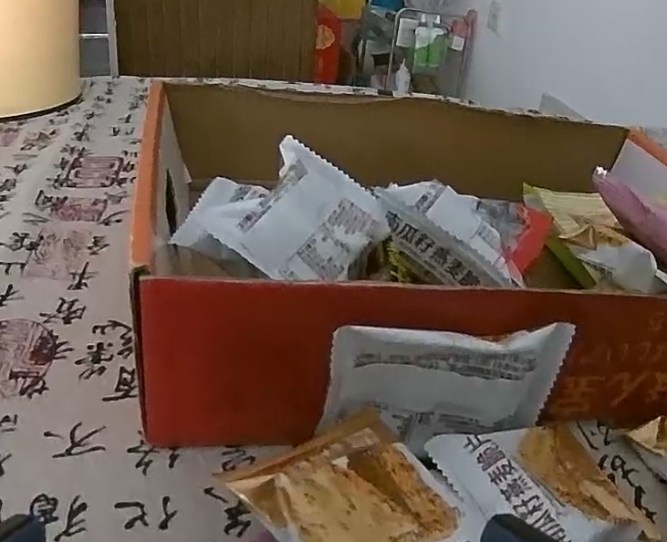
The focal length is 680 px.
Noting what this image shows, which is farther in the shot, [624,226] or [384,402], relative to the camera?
[624,226]

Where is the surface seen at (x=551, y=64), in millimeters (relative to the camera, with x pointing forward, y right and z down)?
(1612, 554, -528)

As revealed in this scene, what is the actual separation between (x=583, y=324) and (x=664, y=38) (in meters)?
1.19

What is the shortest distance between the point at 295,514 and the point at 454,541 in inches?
1.74

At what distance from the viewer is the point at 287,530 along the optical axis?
0.16 metres

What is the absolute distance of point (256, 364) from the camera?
8.34 inches

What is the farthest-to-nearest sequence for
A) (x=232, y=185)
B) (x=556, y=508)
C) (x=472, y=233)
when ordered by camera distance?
(x=232, y=185), (x=472, y=233), (x=556, y=508)

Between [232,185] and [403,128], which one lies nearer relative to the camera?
[232,185]

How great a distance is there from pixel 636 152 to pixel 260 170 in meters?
0.26

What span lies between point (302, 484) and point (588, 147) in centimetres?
37.0

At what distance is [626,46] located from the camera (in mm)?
1296

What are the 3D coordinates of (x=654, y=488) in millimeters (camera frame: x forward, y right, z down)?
(243, 131, 83)

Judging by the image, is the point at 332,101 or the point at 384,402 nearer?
the point at 384,402

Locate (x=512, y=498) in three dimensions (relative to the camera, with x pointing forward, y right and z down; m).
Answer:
(0.196, 0.056, 0.068)

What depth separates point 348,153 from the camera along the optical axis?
0.42m

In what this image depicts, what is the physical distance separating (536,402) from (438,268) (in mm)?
61

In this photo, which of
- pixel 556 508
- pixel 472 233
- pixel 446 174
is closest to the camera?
pixel 556 508

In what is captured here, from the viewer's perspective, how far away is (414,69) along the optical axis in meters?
2.07

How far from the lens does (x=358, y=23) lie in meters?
2.34

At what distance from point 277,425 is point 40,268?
16.6 centimetres

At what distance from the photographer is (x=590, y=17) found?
4.647 feet

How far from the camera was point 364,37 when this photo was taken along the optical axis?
2.30 metres

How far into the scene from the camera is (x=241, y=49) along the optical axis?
1182 mm
